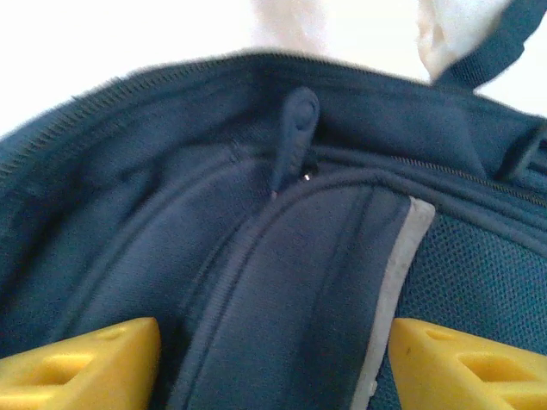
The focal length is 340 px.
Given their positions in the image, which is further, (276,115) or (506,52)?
(506,52)

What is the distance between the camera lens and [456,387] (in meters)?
0.062

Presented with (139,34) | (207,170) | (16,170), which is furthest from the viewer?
(139,34)

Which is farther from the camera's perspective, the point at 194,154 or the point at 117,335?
the point at 194,154

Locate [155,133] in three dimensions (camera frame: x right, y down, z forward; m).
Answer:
(-0.034, -0.021, 0.097)

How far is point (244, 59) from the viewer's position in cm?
10.3

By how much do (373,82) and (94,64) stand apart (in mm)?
113

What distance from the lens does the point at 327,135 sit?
0.406ft

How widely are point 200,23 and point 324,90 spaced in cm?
7.5

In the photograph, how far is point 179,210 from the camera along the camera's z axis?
100mm

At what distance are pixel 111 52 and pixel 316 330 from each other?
136 mm

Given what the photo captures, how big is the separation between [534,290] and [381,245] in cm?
6.3

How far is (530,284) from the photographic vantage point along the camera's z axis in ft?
0.390

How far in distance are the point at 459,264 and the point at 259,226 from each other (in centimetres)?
7.0

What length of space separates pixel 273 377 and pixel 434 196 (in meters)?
0.077

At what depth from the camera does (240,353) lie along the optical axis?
3.61 inches

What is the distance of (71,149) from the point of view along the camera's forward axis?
0.274 feet

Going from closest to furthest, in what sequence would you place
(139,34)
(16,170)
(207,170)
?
1. (16,170)
2. (207,170)
3. (139,34)

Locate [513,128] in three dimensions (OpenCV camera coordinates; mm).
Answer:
(105, -33, 146)

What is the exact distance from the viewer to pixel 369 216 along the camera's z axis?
107mm

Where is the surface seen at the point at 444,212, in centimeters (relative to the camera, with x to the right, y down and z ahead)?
(5.7, 0.2, 11.3)

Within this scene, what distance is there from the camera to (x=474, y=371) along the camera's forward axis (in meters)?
0.071

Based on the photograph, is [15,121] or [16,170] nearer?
[16,170]
